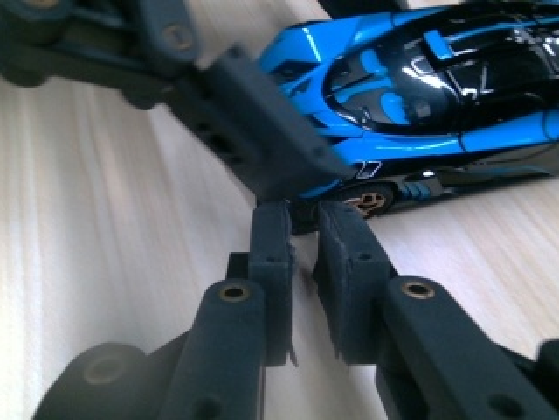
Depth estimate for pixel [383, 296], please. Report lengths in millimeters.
68 millimeters.
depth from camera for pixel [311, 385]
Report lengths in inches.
4 inches.
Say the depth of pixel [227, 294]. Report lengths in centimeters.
7 centimeters.
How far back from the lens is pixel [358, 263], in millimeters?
68 millimeters.
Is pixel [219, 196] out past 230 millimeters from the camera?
Nope.
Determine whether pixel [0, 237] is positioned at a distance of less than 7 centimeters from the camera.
Nope.
